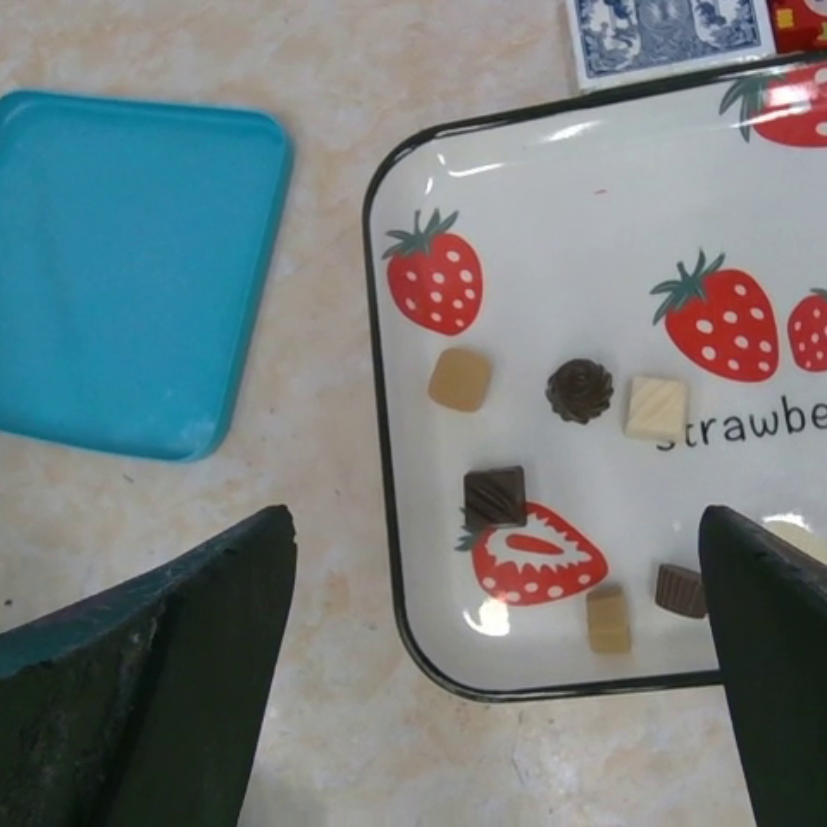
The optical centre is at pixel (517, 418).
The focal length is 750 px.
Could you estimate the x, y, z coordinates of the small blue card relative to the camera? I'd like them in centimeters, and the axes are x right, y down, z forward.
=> (5.8, -17.8, 34.7)
